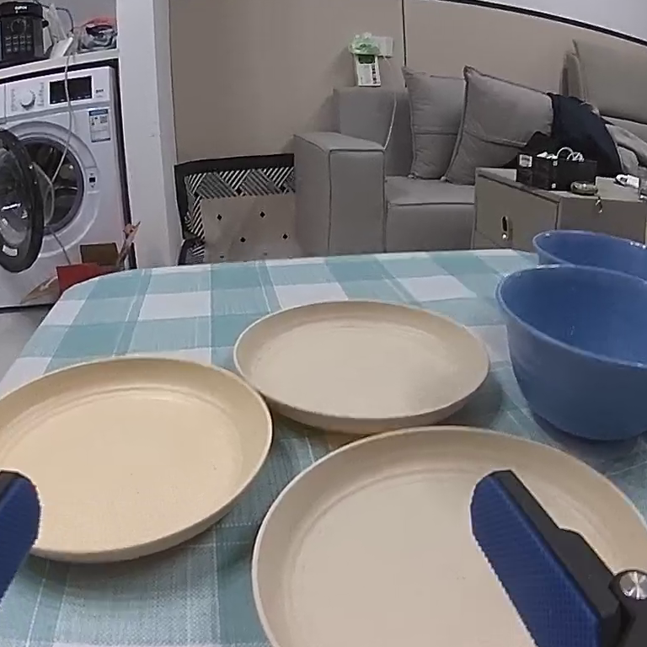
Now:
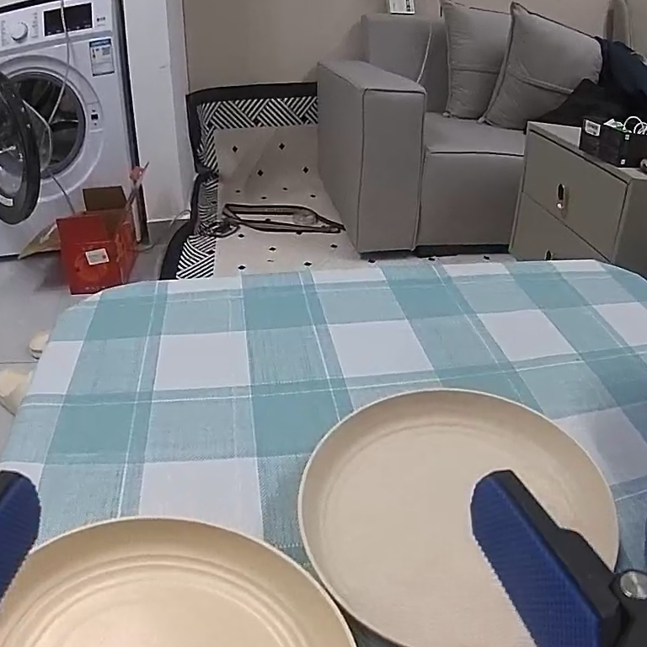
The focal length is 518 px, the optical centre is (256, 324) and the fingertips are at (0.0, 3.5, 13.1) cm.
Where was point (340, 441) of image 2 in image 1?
[271, 326]
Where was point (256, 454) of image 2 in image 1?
[211, 346]
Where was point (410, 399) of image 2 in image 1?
[329, 306]
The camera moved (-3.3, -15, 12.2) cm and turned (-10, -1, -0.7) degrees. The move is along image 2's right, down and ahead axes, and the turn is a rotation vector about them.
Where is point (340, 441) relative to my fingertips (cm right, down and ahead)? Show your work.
In image 1: (271, 326)
Lens distortion: small
Without the rotation = (271, 326) rotated by (10, 1, 0.7) degrees = (281, 235)
Parallax in y = 235 - 441 = -206 px
Pixels from centre = 235 - 324 = -89 px
Depth = (focal length * move down - pixels from centre * move ahead) / parallax = (518 * (-15) - (-89) * 12.2) / (-206) = (-7770 - (-1085.8)) / (-206) = -6684.2 / (-206) = 32.4 cm
Right of the camera ~ 5.4 cm
Down from the camera ~ 7.5 cm
From the fingertips = (right, down, depth) - fingertips = (5.4, 7.5, 32.4) - (0.0, 3.5, 13.1) = (5.4, 4.0, 19.3) cm
Between the fingers? no
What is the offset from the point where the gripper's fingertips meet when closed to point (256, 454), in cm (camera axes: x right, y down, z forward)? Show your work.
In image 1: (211, 346)
Lens distortion: small
Without the rotation = (211, 346) rotated by (10, 1, 0.7) degrees = (220, 255)
Parallax in y = 255 - 454 = -199 px
Pixels from centre = 255 - 324 = -69 px
Depth = (focal length * move down - pixels from centre * move ahead) / parallax = (518 * (-15) - (-69) * 12.2) / (-199) = (-7770 - (-841.8)) / (-199) = -6928.2 / (-199) = 34.8 cm
Right of the camera ~ 0.0 cm
Down from the camera ~ 8.9 cm
From the fingertips = (right, down, depth) - fingertips = (0.0, 8.9, 34.8) - (0.0, 3.5, 13.1) = (0.0, 5.4, 21.7) cm
Between the fingers? no
